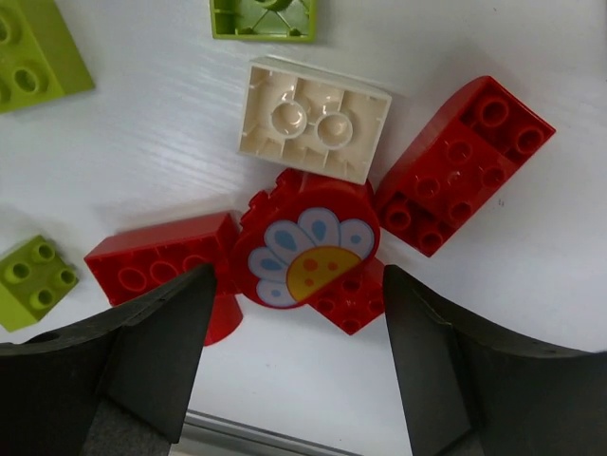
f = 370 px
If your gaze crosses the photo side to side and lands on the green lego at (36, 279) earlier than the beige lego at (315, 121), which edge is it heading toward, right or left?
right
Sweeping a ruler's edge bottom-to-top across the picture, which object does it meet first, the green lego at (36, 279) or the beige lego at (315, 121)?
the green lego
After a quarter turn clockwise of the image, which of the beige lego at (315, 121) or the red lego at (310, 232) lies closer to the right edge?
the beige lego
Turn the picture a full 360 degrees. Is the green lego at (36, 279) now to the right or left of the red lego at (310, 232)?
left
